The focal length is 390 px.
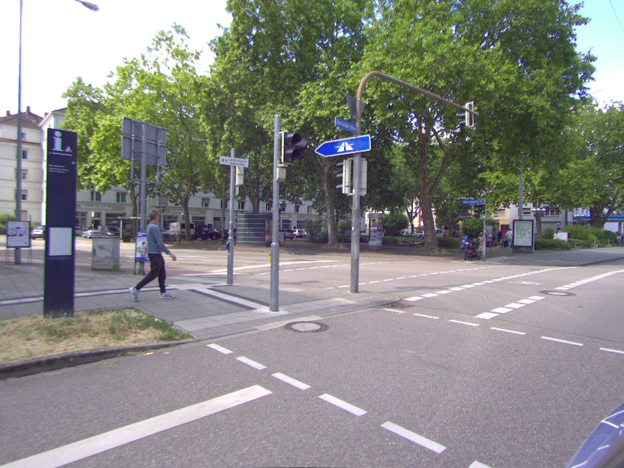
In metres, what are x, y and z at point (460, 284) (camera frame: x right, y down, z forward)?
(4.11, 1.36, 10.85)

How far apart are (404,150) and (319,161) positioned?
28.2 ft

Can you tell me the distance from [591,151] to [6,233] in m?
78.8

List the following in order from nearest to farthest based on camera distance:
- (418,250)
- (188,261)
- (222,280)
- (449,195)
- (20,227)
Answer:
(222,280) < (188,261) < (418,250) < (20,227) < (449,195)

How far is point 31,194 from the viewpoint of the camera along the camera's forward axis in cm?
5805

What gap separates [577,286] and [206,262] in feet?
45.3

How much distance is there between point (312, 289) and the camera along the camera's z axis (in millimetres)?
9886

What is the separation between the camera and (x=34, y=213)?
192 ft

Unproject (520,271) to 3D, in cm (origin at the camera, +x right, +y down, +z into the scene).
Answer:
(767, 134, 1448)

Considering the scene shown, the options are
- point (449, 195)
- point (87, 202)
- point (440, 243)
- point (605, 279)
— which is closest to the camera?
point (605, 279)

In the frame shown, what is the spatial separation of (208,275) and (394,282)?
19.0 ft

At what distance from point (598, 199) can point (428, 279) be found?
62750mm

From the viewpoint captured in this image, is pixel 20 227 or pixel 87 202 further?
pixel 87 202

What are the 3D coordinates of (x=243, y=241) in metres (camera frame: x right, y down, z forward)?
(-5.75, 0.60, 32.40)

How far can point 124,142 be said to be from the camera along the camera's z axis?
431 inches

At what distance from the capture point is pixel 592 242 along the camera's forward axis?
41889mm

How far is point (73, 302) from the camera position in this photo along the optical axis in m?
7.14

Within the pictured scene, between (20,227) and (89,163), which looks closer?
(89,163)

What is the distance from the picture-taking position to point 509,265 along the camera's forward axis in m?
17.8

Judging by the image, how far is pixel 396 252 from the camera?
27028 millimetres

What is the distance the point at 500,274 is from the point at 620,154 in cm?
5525

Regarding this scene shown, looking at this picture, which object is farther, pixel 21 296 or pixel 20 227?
pixel 20 227

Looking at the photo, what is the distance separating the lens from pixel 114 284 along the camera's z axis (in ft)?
29.9
